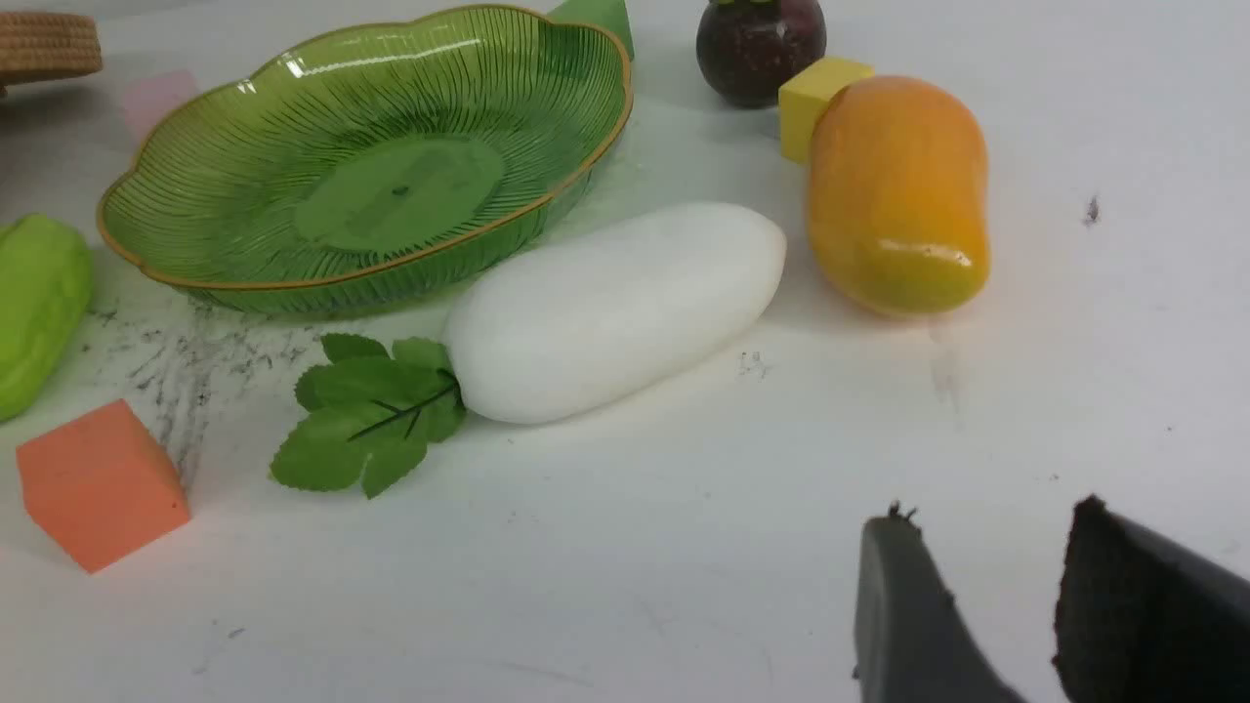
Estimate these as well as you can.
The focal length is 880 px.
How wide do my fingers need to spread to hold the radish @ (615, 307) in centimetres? Just about 5.6 centimetres.
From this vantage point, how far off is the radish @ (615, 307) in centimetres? Maybe 28.1 centimetres.
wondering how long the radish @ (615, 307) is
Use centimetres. Estimated 12.0 centimetres.
